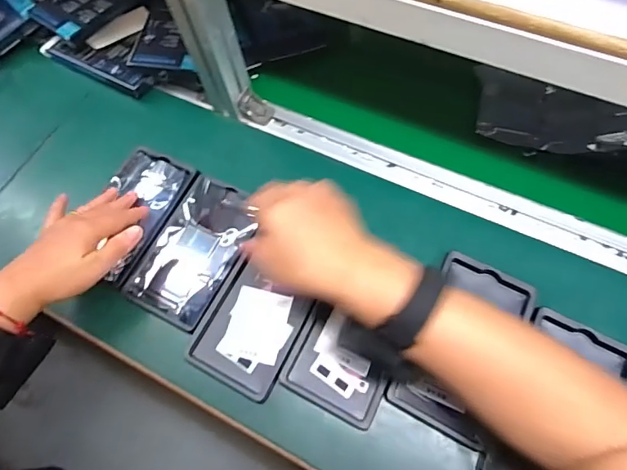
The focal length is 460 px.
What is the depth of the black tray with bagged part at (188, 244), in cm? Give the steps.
Edge pixels: (236, 188), (155, 314)
Actual size ≈ 16.1 cm
Size in the image = √((236 − 155)² + (314 − 188)²) = 150 px
Distance from the camera = focal length × actual size / size in the image = 460 × 16.1 / 150 = 49.4 cm
